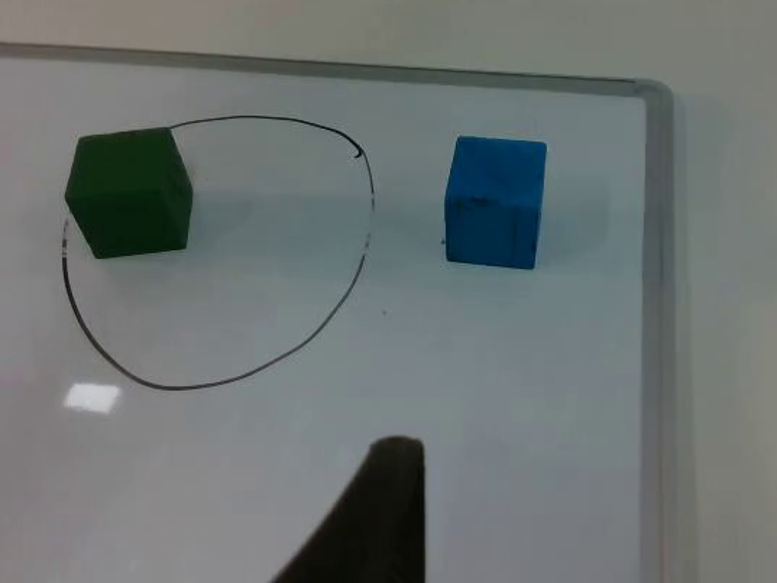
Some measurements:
Query: Along the viewing direction, how far away is the blue cube at x=495, y=201?
a. 68 cm
b. 44 cm
c. 28 cm
d. 18 cm
Result: b
Query: Can I get the width of the blue cube at x=495, y=201?
a. 3 cm
b. 14 cm
c. 8 cm
d. 5 cm
Result: d
Query: Could you work out the distance between the blue cube at x=495, y=201 and the green cube at x=130, y=193?
a. 19 cm
b. 11 cm
Result: a
